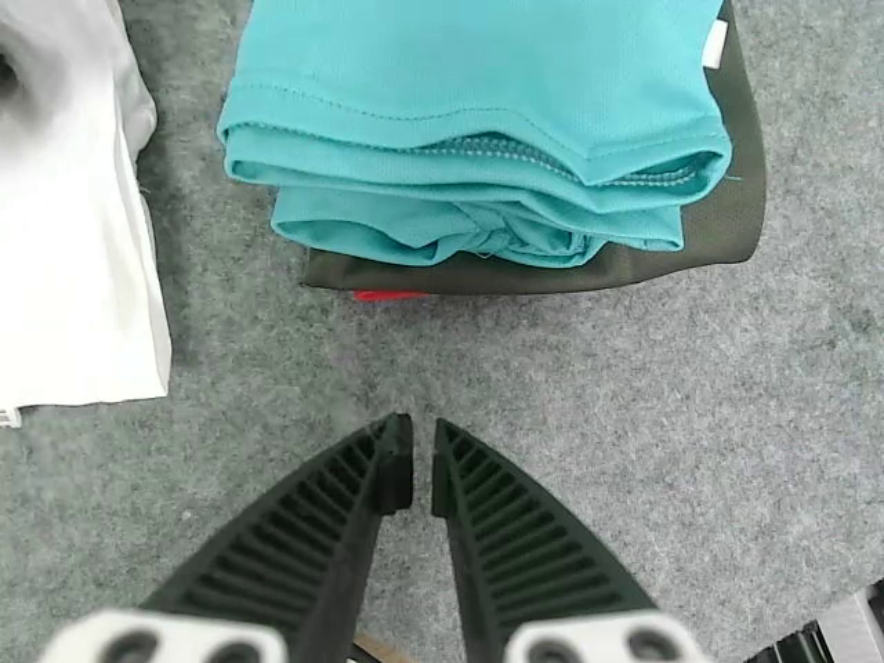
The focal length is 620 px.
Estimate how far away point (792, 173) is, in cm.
27.5
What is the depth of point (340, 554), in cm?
9.4
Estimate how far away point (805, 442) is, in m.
0.26
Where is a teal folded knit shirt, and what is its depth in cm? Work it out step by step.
Pixel: (485, 82)
Opposite edges: (217, 133), (727, 133)
Size in pixels = 727 - 217 = 510 px
Actual size ≈ 14.4 cm
Depth = focal length × actual size / size in pixels = 620 × 14.4 / 510 = 17.5 cm
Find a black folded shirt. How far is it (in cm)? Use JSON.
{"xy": [724, 229], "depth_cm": 20.7}
